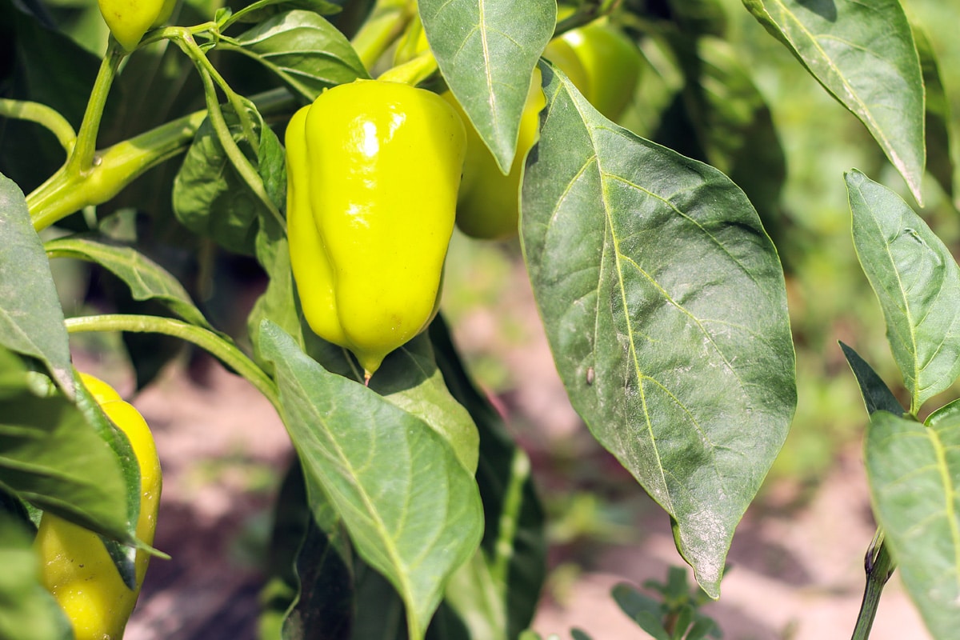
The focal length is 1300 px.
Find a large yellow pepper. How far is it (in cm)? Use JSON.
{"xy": [373, 212], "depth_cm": 38.5}
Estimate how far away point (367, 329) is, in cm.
39.0
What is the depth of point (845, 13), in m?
0.43
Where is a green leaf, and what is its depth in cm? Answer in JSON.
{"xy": [659, 316], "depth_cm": 39.1}
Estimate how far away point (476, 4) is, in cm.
38.6
